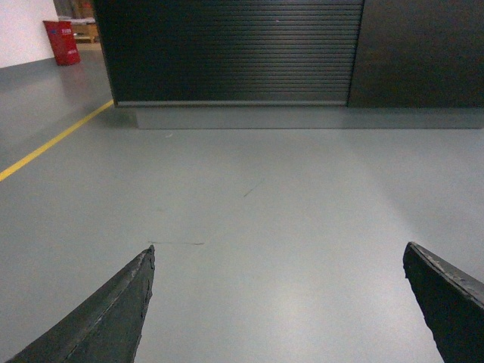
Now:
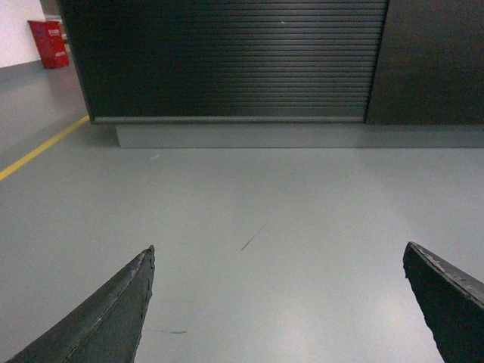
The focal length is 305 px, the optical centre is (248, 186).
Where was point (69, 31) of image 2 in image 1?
[100, 27]
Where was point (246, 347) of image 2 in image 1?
[251, 265]
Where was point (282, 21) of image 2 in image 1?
[276, 20]
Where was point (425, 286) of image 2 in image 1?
on the gripper
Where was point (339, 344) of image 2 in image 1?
[322, 263]
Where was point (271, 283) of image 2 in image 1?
[270, 226]
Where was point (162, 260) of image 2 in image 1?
[182, 211]
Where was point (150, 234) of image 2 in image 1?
[171, 194]
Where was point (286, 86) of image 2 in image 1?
[284, 75]
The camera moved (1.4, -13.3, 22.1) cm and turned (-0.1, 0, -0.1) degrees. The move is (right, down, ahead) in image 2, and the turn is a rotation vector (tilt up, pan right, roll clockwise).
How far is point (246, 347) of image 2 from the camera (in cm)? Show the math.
Same point in image 1: (251, 265)
Lens distortion: small
With the camera's turn undone = (251, 265) rotated by (0.1, 0, 0.1) degrees = (251, 264)
Disparity in y = 264 - 347 = -83 px
Pixels from centre = 264 - 186 = 78 px
Depth = (focal length * move down - pixels from centre * move ahead) / disparity = (305 * (-13.3) - 78 * 22.1) / (-83) = (-4056.5 - 1723.8) / (-83) = -5780.3 / (-83) = 69.6 cm
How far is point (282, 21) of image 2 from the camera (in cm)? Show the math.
Same point in image 1: (276, 20)
Lens distortion: small
With the camera's turn undone = (276, 20) rotated by (0.1, 0, 0.1) degrees = (276, 19)
Disparity in x = 276 - 282 = -6 px, too small to triangulate
Depth ~ 126.6 cm
